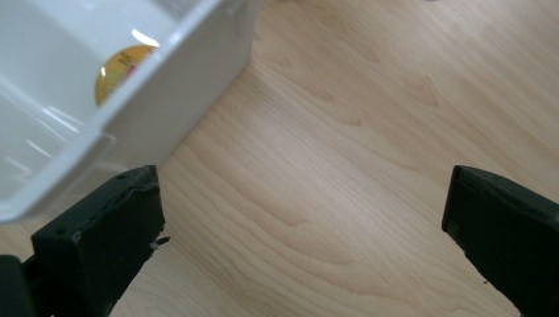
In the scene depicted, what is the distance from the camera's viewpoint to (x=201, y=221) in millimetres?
225

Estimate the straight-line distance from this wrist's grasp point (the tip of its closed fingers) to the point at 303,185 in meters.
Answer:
0.127

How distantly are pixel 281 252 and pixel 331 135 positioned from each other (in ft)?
0.347

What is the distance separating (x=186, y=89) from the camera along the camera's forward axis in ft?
0.524

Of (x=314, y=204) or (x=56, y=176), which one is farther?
(x=314, y=204)

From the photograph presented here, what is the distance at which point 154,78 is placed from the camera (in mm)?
113

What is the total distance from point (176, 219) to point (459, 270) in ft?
0.792

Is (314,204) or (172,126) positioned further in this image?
(314,204)

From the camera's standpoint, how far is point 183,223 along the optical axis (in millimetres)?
223

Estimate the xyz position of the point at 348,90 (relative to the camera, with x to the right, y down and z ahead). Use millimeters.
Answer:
(62, -60, 253)

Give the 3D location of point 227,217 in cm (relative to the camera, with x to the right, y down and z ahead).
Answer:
(-4.1, 4.7, 22.7)

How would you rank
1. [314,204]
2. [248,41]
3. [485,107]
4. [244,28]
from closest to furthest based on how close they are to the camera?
[244,28], [248,41], [314,204], [485,107]

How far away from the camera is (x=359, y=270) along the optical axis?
23.5cm

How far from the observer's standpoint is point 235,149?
23.5 cm

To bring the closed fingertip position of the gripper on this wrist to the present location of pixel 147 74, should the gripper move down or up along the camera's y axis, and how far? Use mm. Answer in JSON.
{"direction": "up", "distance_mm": 38}

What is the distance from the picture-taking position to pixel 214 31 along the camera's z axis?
136 millimetres

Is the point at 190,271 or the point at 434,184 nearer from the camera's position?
the point at 190,271

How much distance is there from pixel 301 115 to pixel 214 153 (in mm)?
80

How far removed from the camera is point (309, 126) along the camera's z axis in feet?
0.803

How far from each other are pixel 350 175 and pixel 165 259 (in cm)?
16.2

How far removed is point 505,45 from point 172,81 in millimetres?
318

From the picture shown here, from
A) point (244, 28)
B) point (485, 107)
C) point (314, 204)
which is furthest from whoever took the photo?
point (485, 107)

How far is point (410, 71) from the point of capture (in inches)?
10.35

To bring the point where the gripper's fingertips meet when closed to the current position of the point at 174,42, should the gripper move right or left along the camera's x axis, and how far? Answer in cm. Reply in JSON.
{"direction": "left", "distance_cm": 4.9}

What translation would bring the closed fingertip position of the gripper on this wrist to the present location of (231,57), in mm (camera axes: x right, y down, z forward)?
(-41, -74, 80)

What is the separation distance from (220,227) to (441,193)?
0.629 feet

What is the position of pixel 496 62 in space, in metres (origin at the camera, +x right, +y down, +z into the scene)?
(0.211, -0.092, 0.276)
